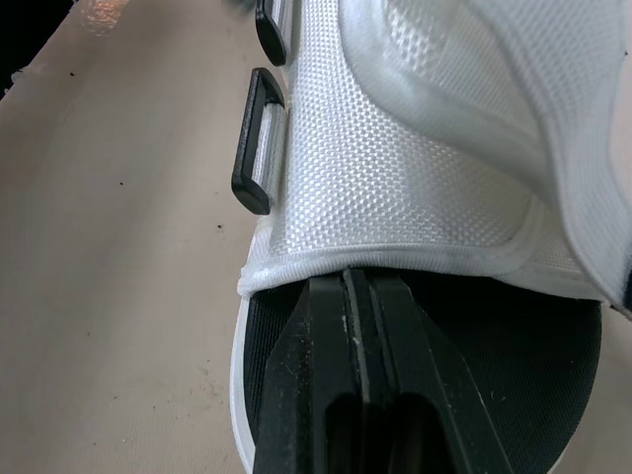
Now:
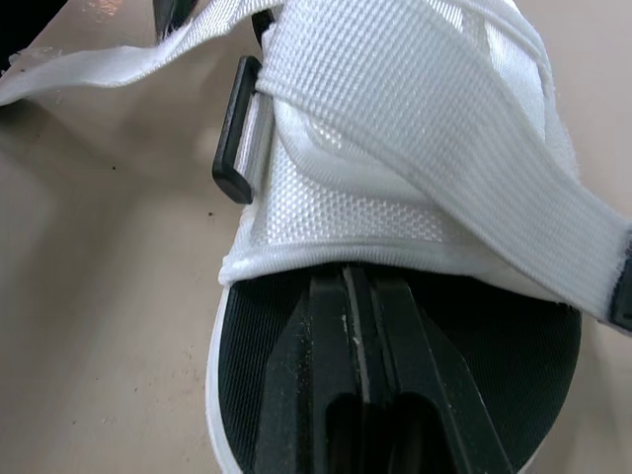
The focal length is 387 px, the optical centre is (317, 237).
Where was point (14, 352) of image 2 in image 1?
[31, 373]
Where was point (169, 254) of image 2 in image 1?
[180, 268]
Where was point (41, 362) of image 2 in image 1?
[59, 383]
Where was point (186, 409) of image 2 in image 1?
[205, 425]
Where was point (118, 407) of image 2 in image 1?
[137, 425]
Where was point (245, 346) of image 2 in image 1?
[264, 362]
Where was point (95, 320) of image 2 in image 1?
[110, 338]
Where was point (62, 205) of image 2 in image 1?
[71, 223]
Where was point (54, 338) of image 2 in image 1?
[71, 357]
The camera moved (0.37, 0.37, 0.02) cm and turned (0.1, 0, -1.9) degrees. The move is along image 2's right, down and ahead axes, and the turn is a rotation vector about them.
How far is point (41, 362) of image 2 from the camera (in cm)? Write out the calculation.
Same point in image 1: (59, 383)
Lens distortion: small
Without the rotation = (59, 383) rotated by (-0.1, 0, 1.9) degrees = (54, 375)
Parallax in x = 54 - 41 = 13 px
Pixels from centre = 54 - 317 = -263 px
Depth = (focal length * move right - pixels from centre * move ahead) / parallax = (387 * 0.37 - (-263) * 0.02) / 13 = (143.19 - (-5.26)) / 13 = 148.45 / 13 = 11.4 cm
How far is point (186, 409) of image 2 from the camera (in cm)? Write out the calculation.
Same point in image 1: (205, 425)
Lens distortion: small
Without the rotation = (205, 425) rotated by (-0.1, 0, 1.9) degrees = (199, 422)
Parallax in x = 199 - 186 = 13 px
Pixels from centre = 199 - 317 = -118 px
Depth = (focal length * move right - pixels from centre * move ahead) / parallax = (387 * 0.37 - (-118) * 0.02) / 13 = (143.19 - (-2.36)) / 13 = 145.55 / 13 = 11.2 cm
